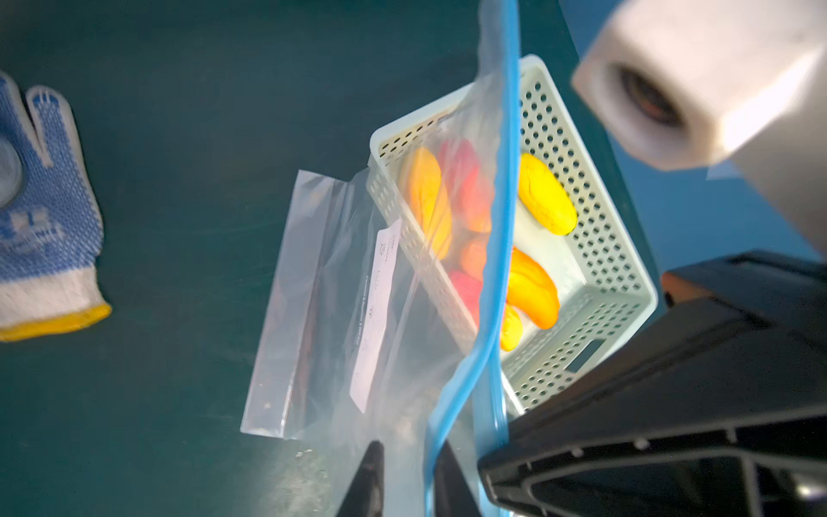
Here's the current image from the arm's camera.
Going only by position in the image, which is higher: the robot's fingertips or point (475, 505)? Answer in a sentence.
The robot's fingertips are higher in the image.
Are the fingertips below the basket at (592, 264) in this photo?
Yes.
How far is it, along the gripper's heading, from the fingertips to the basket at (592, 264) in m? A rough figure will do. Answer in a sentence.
Projected onto the approach axis, the distance from the fingertips to the basket comes to 0.31 m.
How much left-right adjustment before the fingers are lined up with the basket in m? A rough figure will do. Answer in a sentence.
Laterally, the basket lies away from the gripper tips by 0.26 m to the right.
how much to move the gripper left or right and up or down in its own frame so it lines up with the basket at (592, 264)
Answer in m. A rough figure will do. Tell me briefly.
Shift 0.26 m to the right and 0.08 m down.
